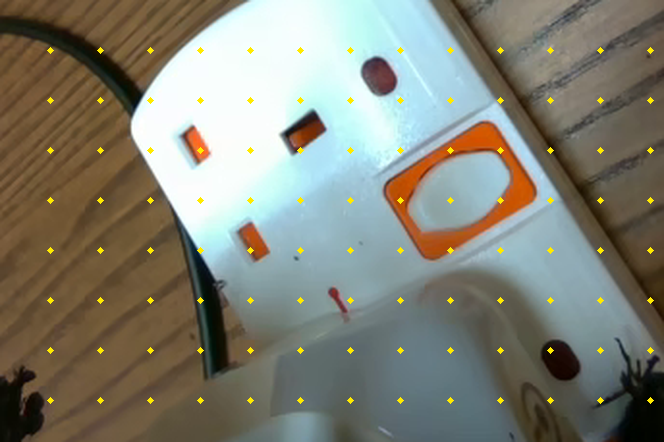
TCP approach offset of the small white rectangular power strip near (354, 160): 2.7 cm
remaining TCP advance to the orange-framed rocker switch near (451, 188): 2.1 cm
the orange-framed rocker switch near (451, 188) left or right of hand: right
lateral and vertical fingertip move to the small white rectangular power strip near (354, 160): right 0.5 cm; up 2.9 cm
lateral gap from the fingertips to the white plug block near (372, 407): right 0.6 cm
